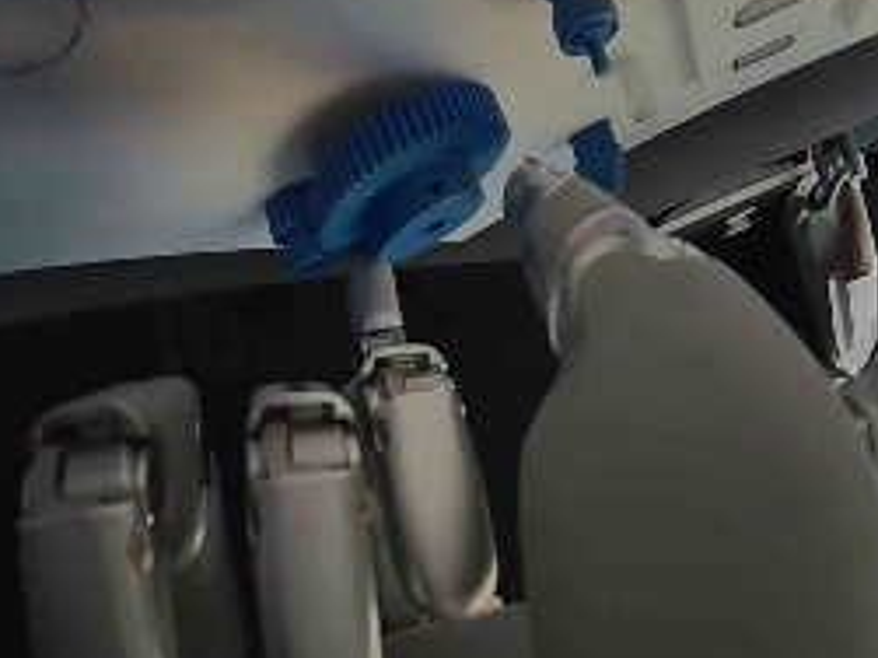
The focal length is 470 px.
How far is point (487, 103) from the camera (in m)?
0.127
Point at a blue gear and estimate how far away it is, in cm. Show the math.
Pixel: (411, 173)
Edges: (287, 266), (500, 106)
Size in pixels = √((500 - 287)² + (266 - 106)²) = 266 px
Physical size ≈ 7.7 cm
Distance = focal length · physical size / size in pixels = 470 · 7.7 / 266 = 13.6 cm
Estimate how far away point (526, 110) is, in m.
0.158
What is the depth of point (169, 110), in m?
0.079
